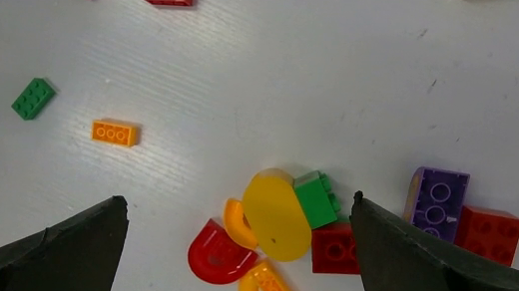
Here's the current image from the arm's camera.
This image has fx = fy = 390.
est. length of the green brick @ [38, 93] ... 3.3 centimeters
